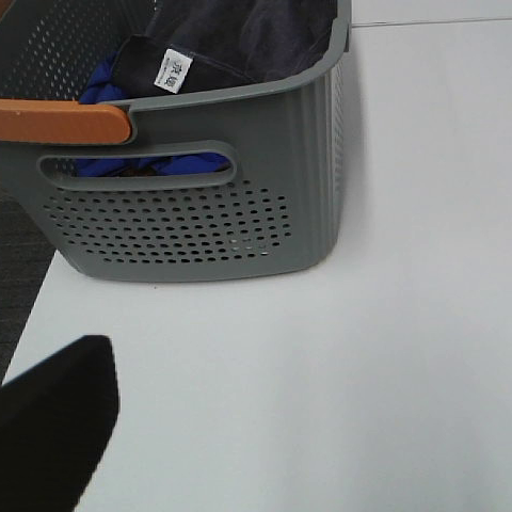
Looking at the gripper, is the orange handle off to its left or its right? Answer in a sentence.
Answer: For the orange handle, it's left.
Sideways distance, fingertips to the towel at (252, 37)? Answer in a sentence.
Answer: I'd say 6.2 centimetres left.
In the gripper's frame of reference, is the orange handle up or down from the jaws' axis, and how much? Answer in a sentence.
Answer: I'd say 2.7 centimetres up.
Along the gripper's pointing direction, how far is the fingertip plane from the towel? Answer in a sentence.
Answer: That'd be 43.5 centimetres.
